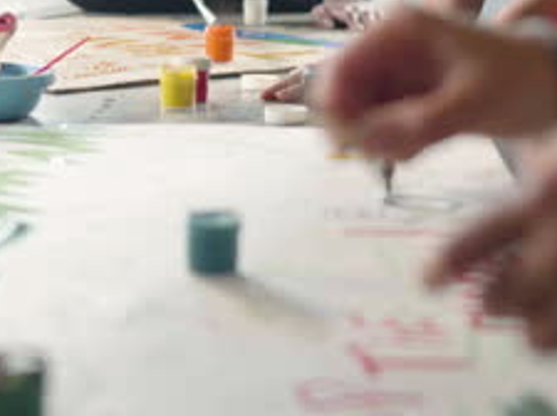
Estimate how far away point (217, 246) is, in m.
0.907
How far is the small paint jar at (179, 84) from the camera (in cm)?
157.5
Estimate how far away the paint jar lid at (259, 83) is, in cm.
172.2
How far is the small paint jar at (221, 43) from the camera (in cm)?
196.4
